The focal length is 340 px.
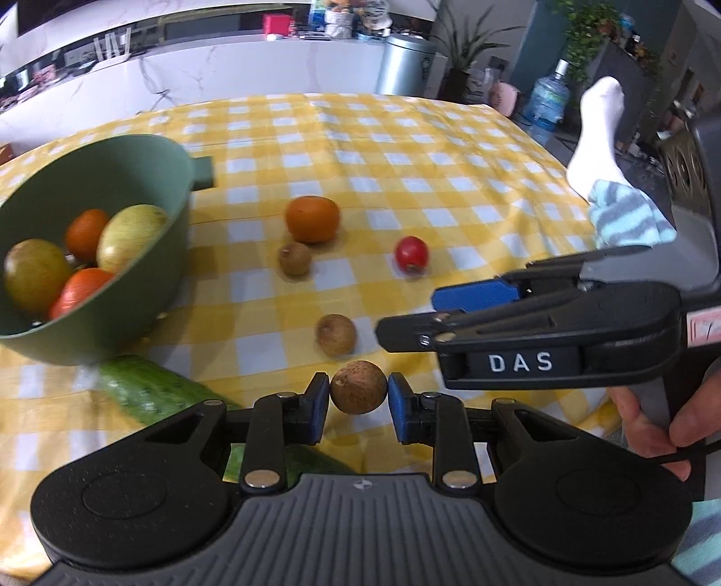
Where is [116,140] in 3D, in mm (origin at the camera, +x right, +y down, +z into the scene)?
(-205, -134, 202)

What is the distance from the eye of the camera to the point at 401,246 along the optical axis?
26.0 centimetres

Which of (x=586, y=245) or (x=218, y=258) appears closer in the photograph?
(x=218, y=258)

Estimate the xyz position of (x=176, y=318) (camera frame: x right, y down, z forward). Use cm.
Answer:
(-12.7, 1.2, 20.7)

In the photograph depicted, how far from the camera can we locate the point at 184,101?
123.5cm

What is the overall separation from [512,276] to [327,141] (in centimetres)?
29.9

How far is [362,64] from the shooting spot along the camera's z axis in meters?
1.410

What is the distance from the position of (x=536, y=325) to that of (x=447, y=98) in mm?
2136

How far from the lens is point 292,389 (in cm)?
19.6

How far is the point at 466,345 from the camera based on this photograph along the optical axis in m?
0.105

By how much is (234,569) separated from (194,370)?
0.177 meters

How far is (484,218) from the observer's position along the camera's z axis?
1.101ft

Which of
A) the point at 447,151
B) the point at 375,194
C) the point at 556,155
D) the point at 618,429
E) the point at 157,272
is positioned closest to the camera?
the point at 157,272

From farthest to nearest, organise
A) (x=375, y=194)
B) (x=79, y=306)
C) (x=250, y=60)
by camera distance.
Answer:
1. (x=250, y=60)
2. (x=375, y=194)
3. (x=79, y=306)

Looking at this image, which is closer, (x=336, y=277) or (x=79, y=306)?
(x=79, y=306)

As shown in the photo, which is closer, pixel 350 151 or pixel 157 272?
pixel 157 272

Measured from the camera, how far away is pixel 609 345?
74mm

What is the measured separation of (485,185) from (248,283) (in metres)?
0.305

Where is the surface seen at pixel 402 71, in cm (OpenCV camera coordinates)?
(18.6, -106.7, 130.0)

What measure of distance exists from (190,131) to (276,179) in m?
0.174

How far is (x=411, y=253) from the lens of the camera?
10.08 inches

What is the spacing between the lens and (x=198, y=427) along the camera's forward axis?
0.079 meters

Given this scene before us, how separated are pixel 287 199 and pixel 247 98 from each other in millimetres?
286
